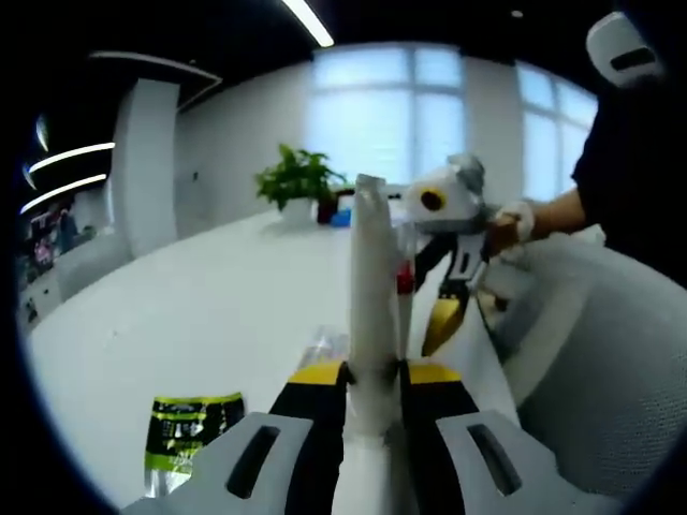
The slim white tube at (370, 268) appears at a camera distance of 0.09 meters.
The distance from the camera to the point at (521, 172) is 1.82 meters.
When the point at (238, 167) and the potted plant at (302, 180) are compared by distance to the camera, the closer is the potted plant at (302, 180).
